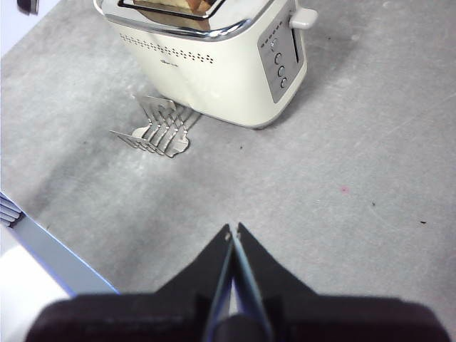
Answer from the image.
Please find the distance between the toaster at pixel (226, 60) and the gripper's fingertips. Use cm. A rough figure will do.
28 centimetres, roughly.

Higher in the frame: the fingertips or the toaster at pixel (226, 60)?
The toaster at pixel (226, 60) is higher in the frame.

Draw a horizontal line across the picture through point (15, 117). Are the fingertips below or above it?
The fingertips appear below point (15, 117) in the picture.

